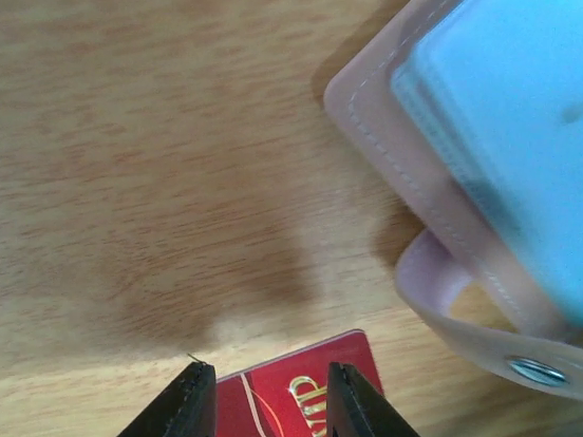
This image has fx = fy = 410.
Operator: If I poke the card holder @ (475, 100) on its right side, will it slide toward the centre of the photo?
Robot: Yes.
Operator: For someone standing behind the camera and looking the same way, is the card holder @ (475, 100) to their left or right?
Robot: Right.
